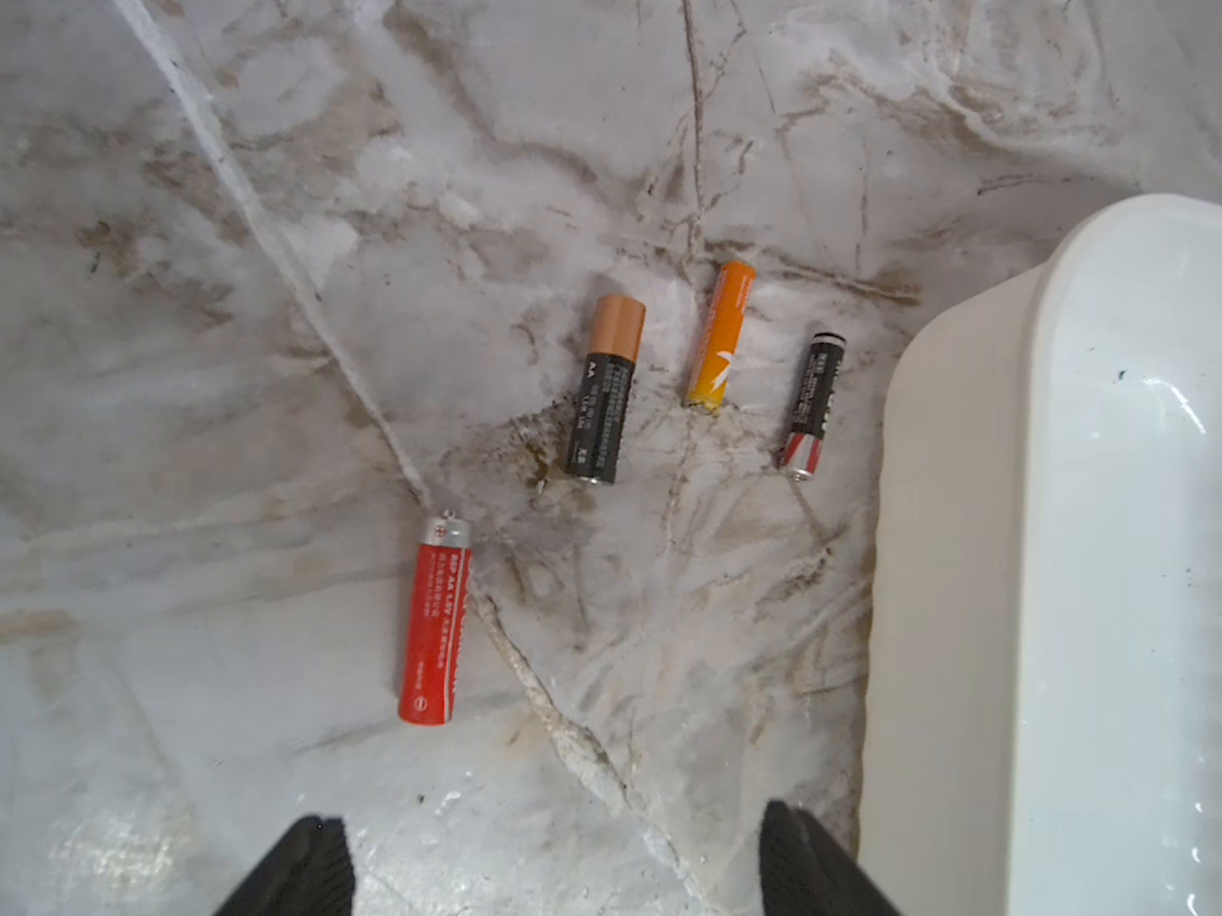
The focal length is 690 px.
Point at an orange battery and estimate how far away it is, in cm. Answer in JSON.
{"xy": [736, 274], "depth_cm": 20.4}
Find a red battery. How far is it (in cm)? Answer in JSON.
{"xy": [449, 536], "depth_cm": 17.6}
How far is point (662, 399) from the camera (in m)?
0.20
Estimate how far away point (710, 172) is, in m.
0.21
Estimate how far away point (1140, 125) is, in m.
0.27
